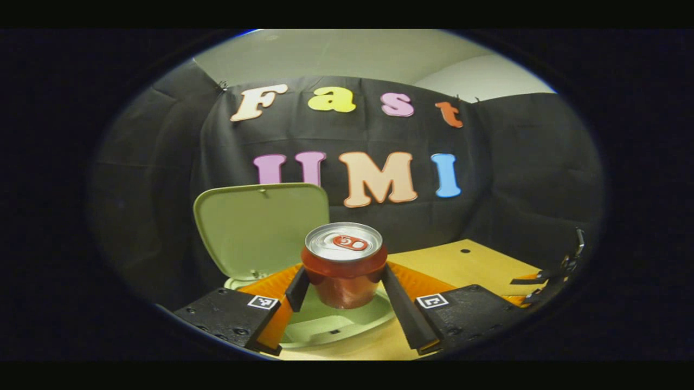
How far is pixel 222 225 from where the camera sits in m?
0.225

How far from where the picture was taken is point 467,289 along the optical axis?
6.7cm

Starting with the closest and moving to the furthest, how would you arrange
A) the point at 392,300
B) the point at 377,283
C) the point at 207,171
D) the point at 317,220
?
the point at 392,300
the point at 377,283
the point at 317,220
the point at 207,171

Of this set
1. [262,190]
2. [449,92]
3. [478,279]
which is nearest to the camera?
[262,190]

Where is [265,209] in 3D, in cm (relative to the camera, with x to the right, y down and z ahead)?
(-13.3, 2.4, 25.6)

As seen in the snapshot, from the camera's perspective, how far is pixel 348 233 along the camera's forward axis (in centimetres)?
14.3

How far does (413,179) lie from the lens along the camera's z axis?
806mm

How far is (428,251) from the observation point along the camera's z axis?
0.823 m

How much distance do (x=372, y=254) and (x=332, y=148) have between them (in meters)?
0.726

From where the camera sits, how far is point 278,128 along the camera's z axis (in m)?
0.736

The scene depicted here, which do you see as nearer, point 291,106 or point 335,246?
point 335,246

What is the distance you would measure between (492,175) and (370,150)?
0.747m

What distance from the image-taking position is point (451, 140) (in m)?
0.817

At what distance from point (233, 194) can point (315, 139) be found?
61.7 cm

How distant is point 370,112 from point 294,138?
43.5 cm

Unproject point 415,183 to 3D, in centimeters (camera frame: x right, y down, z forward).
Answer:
(34.3, -7.5, 80.6)

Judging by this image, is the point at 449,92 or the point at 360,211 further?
the point at 449,92

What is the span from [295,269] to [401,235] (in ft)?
2.566

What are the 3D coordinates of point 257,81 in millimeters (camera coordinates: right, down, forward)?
(-559, -825, 717)

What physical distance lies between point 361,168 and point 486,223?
34.11 inches

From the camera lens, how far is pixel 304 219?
28.9 cm

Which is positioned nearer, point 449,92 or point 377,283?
point 377,283

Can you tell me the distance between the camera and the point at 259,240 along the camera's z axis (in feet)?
0.856
